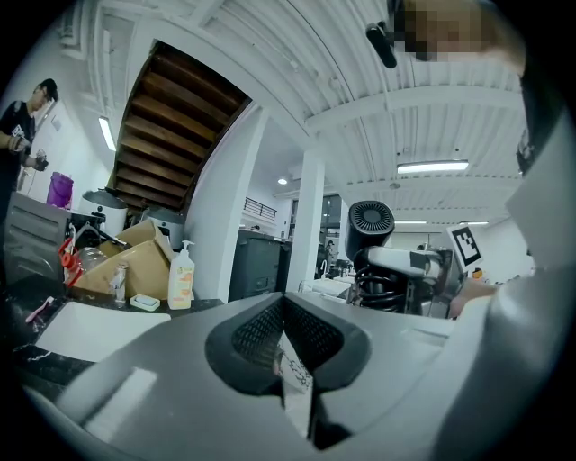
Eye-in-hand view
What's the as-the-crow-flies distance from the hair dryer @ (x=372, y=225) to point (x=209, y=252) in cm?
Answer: Close to 129 centimetres.
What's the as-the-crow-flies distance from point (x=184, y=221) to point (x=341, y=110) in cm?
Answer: Close to 230 centimetres.
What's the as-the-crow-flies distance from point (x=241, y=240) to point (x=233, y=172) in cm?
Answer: Close to 65 centimetres.
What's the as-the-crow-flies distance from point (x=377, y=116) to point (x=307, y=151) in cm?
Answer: Close to 107 centimetres.
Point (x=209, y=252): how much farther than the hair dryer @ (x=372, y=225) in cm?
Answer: Depth difference is 97 centimetres.
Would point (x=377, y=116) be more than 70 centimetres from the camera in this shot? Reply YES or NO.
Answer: YES
